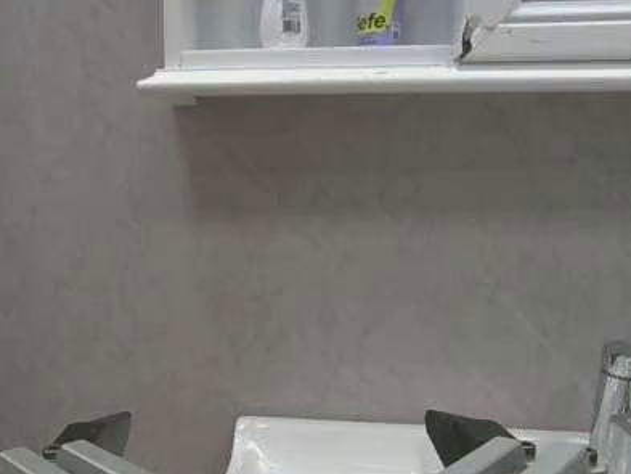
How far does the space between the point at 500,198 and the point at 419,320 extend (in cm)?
15.9

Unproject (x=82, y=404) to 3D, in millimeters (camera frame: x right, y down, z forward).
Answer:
(-291, 209, 756)

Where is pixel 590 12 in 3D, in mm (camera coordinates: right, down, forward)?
(233, -191, 580)

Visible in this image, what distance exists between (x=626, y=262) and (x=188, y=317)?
487mm

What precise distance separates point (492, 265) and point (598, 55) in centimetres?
23.7

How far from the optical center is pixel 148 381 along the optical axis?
74.8 cm

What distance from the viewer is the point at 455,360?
0.730 metres

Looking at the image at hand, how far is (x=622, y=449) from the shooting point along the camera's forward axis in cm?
65.0

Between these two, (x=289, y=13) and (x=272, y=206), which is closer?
(x=289, y=13)

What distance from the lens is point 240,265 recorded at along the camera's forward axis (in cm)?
72.7

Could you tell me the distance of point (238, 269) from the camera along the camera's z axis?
72.7 centimetres

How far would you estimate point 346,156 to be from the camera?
710mm

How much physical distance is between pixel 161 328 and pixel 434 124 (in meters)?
0.387

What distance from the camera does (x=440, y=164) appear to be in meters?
0.708

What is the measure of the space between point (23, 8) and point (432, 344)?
605mm

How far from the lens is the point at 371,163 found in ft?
2.328

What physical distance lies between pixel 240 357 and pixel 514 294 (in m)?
0.318

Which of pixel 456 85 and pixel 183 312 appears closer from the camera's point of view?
pixel 456 85

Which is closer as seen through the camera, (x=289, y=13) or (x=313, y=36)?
(x=289, y=13)

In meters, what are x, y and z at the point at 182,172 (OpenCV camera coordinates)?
(-0.153, -0.073, 0.718)

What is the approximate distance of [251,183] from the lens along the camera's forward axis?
2.349ft
